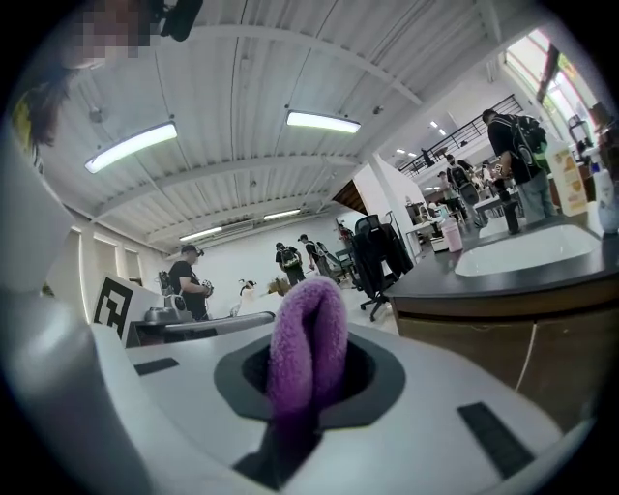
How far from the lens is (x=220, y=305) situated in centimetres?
365.3

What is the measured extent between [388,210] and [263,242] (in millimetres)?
3628

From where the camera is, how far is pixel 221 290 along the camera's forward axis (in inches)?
146.55

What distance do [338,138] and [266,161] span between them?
1.421 m

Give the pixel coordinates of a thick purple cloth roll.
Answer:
[308, 338]

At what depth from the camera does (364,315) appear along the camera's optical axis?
174.5cm

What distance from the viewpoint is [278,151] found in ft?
7.311

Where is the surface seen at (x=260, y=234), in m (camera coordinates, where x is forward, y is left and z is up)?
(4.342, 1.603, 0.446)

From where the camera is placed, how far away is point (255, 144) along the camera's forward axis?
1895 millimetres

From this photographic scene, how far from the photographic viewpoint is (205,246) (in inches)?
147.12

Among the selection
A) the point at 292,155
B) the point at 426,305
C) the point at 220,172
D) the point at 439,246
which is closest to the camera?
the point at 426,305

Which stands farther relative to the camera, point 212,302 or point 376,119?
point 212,302

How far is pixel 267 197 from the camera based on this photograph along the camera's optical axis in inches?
144.48

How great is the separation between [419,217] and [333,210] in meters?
2.889

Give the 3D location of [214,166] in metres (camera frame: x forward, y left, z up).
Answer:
(1.878, 1.559, 1.303)

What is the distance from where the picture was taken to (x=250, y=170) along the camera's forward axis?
221.8 cm

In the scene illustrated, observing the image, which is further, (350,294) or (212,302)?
(212,302)

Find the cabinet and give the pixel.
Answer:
(502,329)

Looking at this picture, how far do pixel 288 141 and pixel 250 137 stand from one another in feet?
2.149
